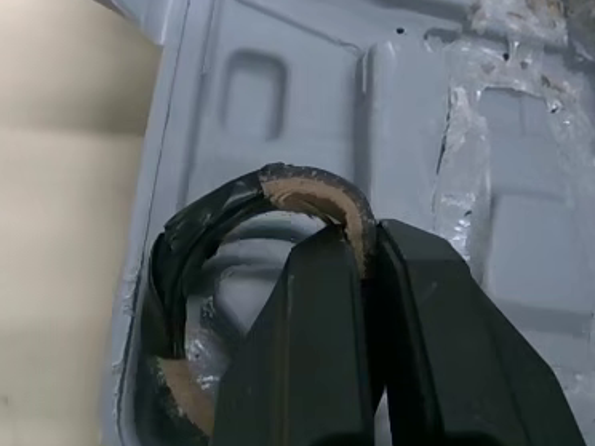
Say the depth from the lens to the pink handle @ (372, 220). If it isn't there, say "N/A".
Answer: N/A
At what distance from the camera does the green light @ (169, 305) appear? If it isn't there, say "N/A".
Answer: N/A
